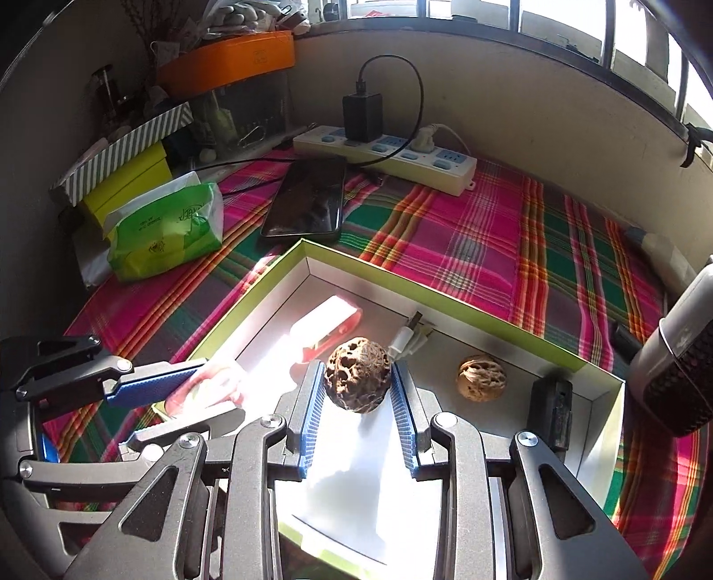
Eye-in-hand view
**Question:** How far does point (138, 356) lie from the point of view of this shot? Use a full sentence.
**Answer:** From the lens, point (138, 356) is about 174 millimeters away.

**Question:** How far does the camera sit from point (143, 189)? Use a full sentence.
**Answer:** The depth of point (143, 189) is 294 millimeters.

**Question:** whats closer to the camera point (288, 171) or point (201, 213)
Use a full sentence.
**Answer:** Between point (288, 171) and point (201, 213), the lens is nearest to point (201, 213).

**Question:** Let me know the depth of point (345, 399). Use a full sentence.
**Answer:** The camera is separated from point (345, 399) by 105 millimeters.

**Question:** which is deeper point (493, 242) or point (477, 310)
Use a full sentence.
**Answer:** Of point (493, 242) and point (477, 310), the more distant from the viewpoint is point (493, 242).

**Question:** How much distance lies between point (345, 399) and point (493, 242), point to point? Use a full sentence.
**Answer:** From point (345, 399) to point (493, 242) it is 207 millimeters.

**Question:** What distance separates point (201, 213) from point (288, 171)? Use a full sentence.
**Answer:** The actual distance between point (201, 213) and point (288, 171) is close to 139 millimeters.

